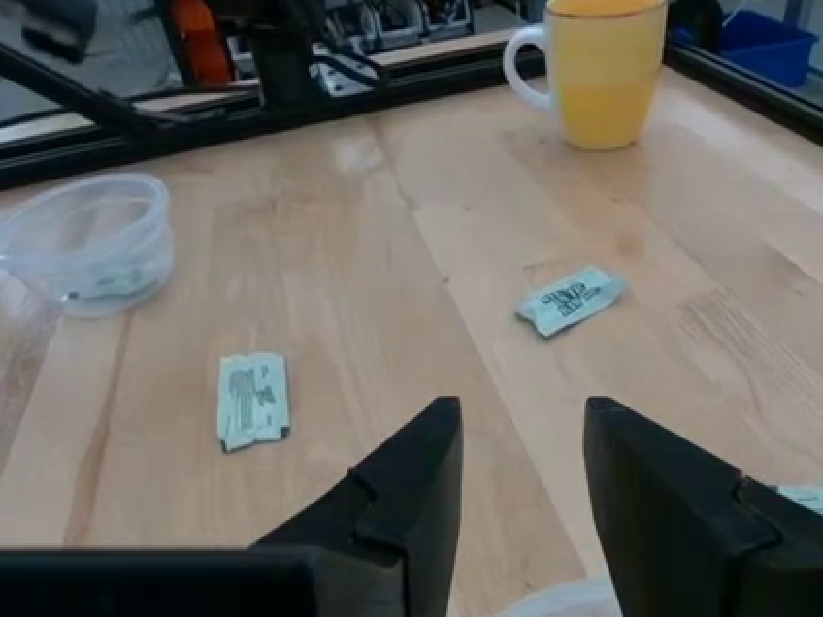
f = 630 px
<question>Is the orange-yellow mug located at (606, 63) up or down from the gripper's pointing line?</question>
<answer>up</answer>
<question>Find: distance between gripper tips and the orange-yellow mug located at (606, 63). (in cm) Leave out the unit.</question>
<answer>38.3</answer>
